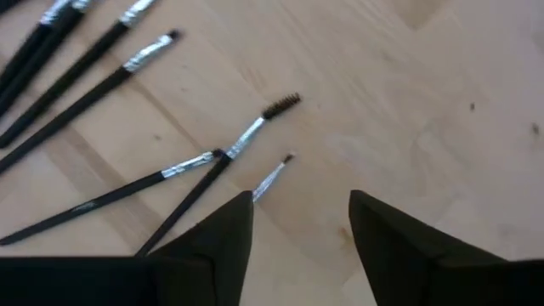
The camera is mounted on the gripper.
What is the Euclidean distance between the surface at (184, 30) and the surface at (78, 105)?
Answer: About 76 millimetres.
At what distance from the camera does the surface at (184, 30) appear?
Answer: 162 millimetres.
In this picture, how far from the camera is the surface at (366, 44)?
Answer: I'd estimate 163 millimetres.
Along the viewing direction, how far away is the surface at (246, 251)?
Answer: Close to 90 millimetres.
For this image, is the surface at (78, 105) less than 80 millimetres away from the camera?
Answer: Nope
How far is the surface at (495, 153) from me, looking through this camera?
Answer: Depth: 164 millimetres.
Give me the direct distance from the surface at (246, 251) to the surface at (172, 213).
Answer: 89 millimetres or so.
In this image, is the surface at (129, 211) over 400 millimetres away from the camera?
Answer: Nope
